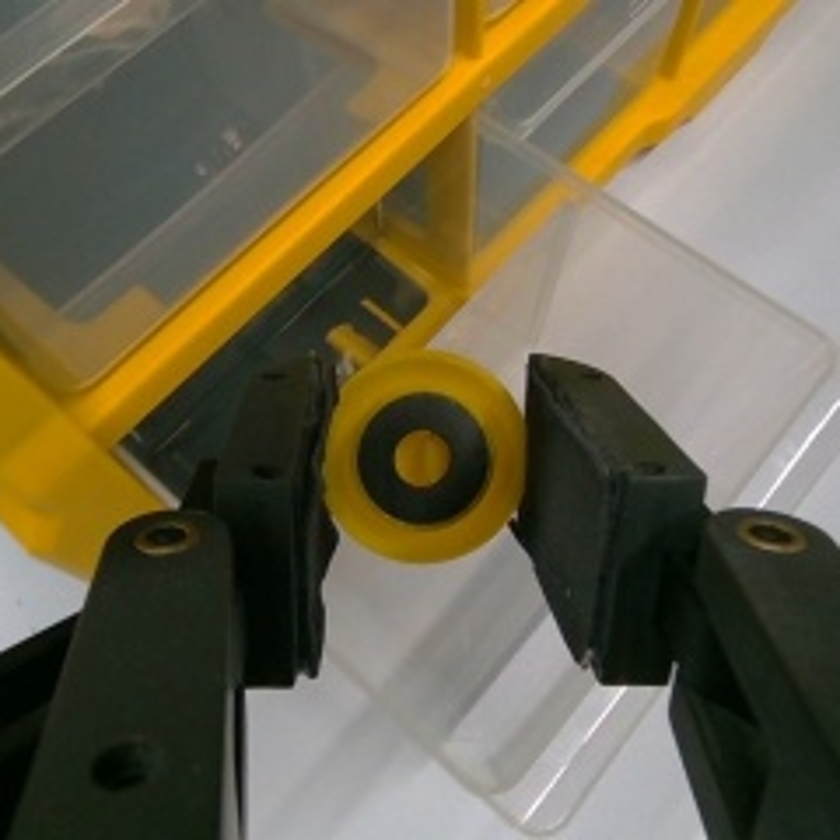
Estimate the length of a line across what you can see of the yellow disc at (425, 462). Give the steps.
Physical size: about 2.6 cm
Edge pixels: (425, 351), (425, 561)
Apparent size = 561 - 351 = 210 px
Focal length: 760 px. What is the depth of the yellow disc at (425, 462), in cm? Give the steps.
Distance = focal length * physical size / apparent size = 760 * 2.6 / 210 = 9.4 cm
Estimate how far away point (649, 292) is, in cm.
19.0
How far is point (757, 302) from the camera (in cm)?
16.4
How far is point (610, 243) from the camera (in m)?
0.186
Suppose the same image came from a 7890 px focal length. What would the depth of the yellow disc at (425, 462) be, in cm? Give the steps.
Distance = focal length * physical size / apparent size = 7890 * 2.6 / 210 = 97.7 cm
